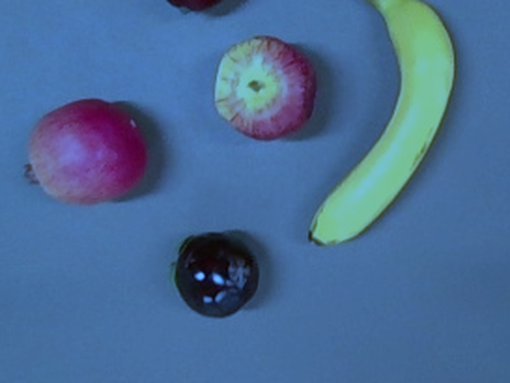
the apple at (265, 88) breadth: 0.066 m
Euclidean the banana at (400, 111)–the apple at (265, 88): 0.092 m
